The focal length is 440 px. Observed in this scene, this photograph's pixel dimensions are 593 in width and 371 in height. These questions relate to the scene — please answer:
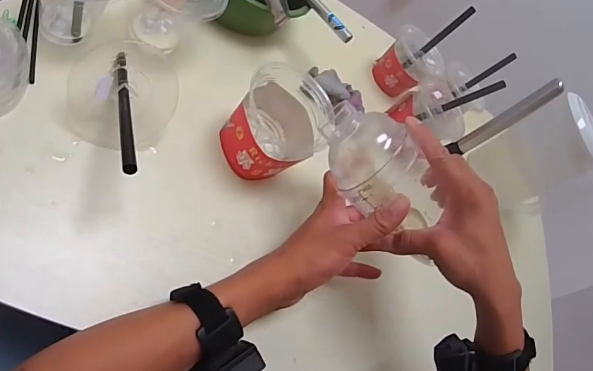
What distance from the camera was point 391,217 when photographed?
360 millimetres

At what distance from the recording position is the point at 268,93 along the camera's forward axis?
46.2 centimetres

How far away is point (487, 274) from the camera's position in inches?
13.23

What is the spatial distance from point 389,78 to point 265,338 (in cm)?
43.7

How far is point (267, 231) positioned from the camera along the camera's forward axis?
1.451 feet

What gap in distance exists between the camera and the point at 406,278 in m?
0.529

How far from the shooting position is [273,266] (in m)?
0.341

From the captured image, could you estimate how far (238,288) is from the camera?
1.064 feet

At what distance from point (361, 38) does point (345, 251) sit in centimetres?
45.9

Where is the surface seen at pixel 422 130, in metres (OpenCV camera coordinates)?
(0.113, -0.048, 0.375)

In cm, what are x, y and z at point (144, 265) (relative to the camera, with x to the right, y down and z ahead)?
(-12.9, 7.0, 35.4)

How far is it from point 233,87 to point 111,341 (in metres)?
0.323

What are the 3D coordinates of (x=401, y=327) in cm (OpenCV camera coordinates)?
(13.1, 16.9, 49.7)

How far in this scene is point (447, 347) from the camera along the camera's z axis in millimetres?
363

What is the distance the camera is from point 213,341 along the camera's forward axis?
305 mm

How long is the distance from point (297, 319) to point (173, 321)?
158mm
